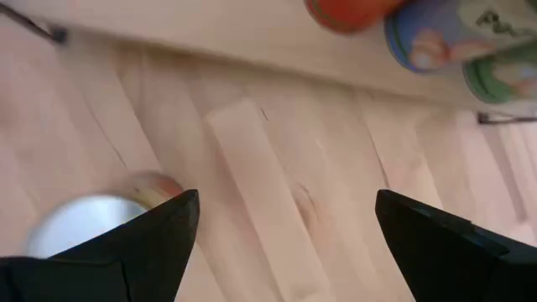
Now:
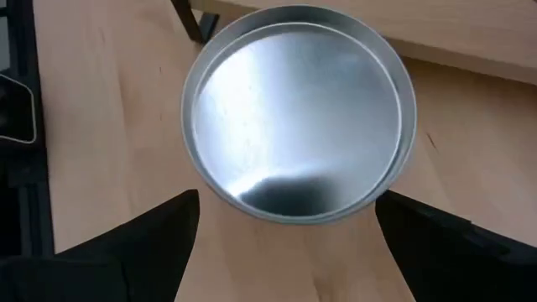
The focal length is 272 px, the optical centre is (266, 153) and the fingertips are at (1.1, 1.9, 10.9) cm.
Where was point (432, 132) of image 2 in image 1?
[265, 109]
